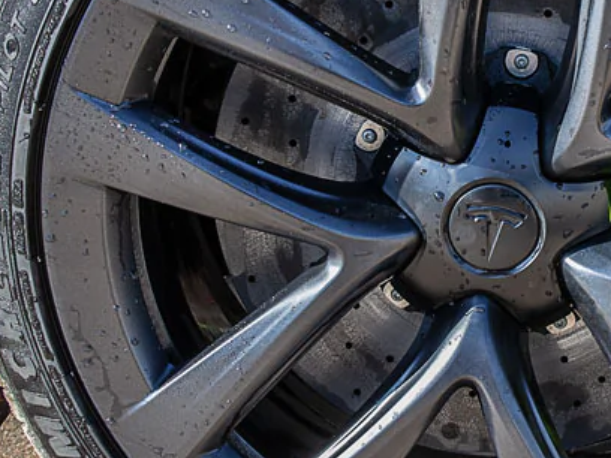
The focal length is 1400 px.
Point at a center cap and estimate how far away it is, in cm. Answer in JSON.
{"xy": [494, 220], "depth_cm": 94.1}
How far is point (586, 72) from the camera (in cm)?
91.1
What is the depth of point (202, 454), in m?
0.967
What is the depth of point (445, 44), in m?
0.910
